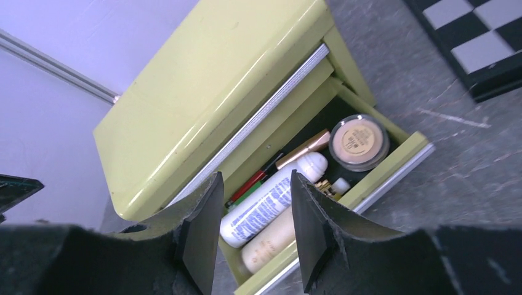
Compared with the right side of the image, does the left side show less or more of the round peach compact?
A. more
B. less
B
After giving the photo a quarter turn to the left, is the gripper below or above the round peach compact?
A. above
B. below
B
